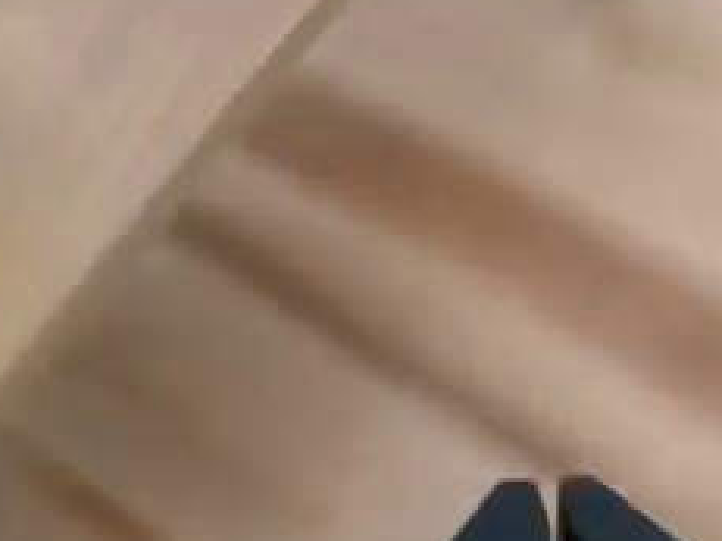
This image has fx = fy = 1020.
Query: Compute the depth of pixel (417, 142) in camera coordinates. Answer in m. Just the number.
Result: 0.380
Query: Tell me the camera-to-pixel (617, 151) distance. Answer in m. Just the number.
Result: 0.361
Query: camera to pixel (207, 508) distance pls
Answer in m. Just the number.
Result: 0.357
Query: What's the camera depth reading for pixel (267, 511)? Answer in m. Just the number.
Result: 0.352
